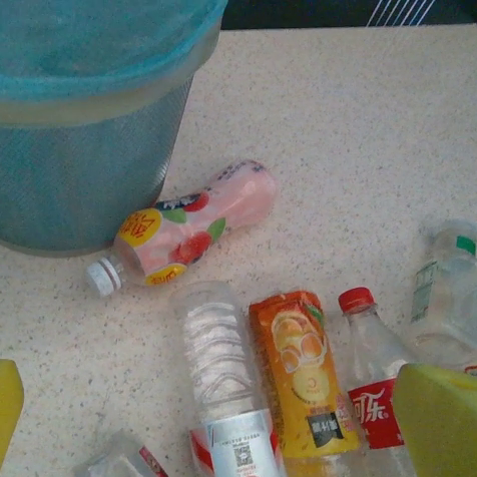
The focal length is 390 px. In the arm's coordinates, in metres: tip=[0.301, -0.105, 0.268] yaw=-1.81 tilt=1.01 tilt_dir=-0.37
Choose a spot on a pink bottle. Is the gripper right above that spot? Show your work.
Pink bottle: at (161, 240)
Going straight down, the gripper lands at: (142, 439)
Error right in the image ≈ 0.000 m
Error up in the image ≈ 0.147 m
Image right, in the arm's axes = (cos(yaw), sin(yaw)) = (cos(-1.81), sin(-1.81)) = (-0.237, -0.972)
Image up, in the arm's axes = (-sin(yaw), cos(yaw)) = (0.972, -0.237)
Move = error right × image right + error up × image up = 0.000 × (-0.237, -0.972) + 0.147 × (0.972, -0.237) = (0.143, -0.035) m
New position = tip + move = (0.301, -0.105) + (0.143, -0.035) = (0.444, -0.140) m
Distance to move = √(0.143² + (-0.035)²) = 0.147 m
Lined up (within 0.02 m)? 0.147 ≥ 0.02, so no
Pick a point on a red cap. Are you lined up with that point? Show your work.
Red cap: at (357, 298)
Going straight down, the gripper lands at: (142, 439)
Error right in the image ≈ 0.187 m
Error up in the image ≈ 0.121 m
Image right, in the arm's axes = (cos(yaw), sin(yaw)) = (cos(-1.81), sin(-1.81)) = (-0.237, -0.972)
Image up, in the arm's axes = (-sin(yaw), cos(yaw)) = (0.972, -0.237)
Move = error right × image right + error up × image up = 0.187 × (-0.237, -0.972) + 0.121 × (0.972, -0.237) = (0.073, -0.210) m
New position = tip + move = (0.301, -0.105) + (0.073, -0.210) = (0.374, -0.315) m
Distance to move = √(0.073² + (-0.210)²) = 0.222 m
Lined up (within 0.02 m)? 0.222 ≥ 0.02, so no
